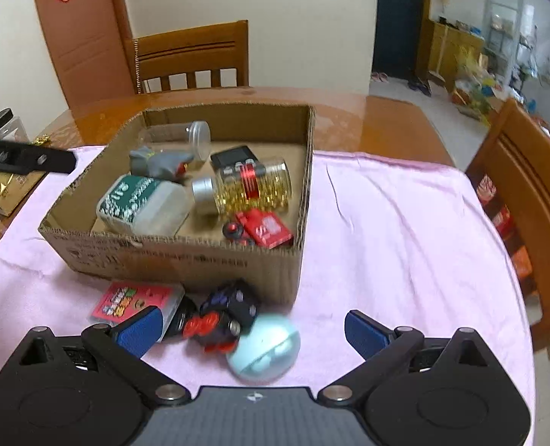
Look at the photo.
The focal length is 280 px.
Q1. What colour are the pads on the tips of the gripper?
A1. Blue

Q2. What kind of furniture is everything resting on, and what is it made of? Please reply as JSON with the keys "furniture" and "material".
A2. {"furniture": "table", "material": "wood"}

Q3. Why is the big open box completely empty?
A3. It isn't; it holds several items.

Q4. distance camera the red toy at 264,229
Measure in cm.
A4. 24

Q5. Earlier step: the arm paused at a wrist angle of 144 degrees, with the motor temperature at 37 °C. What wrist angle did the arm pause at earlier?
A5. The arm paused at a wrist angle of 144 degrees.

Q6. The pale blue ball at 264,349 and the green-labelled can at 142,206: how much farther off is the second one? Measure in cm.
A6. 5

